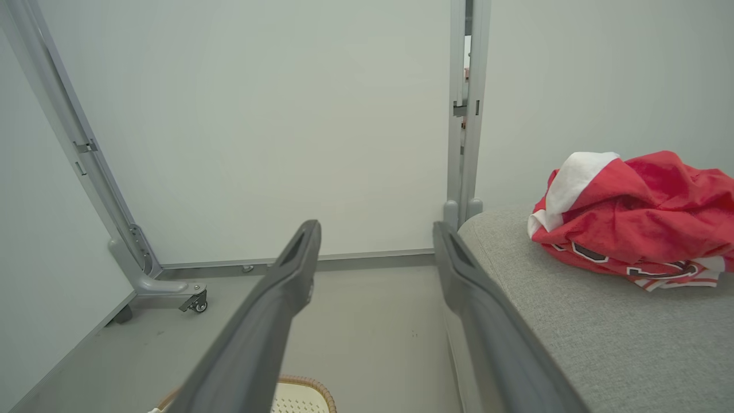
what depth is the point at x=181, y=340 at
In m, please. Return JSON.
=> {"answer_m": 0.700}
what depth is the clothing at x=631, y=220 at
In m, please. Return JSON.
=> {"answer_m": 0.248}
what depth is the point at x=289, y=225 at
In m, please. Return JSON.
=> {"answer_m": 0.807}
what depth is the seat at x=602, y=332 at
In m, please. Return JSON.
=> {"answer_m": 0.247}
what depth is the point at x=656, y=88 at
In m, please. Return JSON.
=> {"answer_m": 0.616}
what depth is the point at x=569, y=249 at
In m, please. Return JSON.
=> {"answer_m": 0.313}
